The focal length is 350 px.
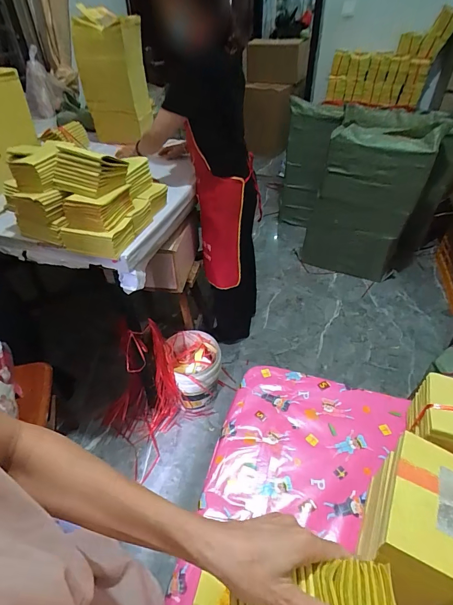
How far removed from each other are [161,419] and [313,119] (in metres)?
1.886

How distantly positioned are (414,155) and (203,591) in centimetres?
172.8

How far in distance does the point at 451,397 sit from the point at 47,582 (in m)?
0.615

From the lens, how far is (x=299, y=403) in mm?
721

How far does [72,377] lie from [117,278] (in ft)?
2.563

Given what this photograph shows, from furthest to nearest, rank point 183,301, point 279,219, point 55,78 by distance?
point 279,219 > point 55,78 > point 183,301

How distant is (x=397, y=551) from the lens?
1.349ft

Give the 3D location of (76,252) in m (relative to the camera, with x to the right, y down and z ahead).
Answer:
(-0.430, -0.145, 1.017)

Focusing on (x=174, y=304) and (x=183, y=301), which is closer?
(x=183, y=301)

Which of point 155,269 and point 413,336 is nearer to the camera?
point 155,269

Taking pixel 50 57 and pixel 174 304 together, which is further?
pixel 50 57

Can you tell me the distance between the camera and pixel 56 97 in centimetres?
191.7

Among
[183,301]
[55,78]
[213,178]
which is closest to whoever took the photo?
[213,178]

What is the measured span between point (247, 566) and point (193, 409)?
1.257 metres

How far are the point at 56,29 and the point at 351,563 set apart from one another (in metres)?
2.526

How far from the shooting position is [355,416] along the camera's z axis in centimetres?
70.2

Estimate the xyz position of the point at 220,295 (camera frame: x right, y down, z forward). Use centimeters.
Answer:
(-3.2, -3.7, 186.0)

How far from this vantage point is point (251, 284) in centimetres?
178.7

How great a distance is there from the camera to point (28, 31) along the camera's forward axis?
6.188 feet

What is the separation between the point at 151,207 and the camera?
1132 millimetres

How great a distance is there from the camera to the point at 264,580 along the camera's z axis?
275 mm

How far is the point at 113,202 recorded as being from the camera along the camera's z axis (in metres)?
1.015

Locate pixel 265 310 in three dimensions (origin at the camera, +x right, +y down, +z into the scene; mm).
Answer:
(213, 44, 1936)
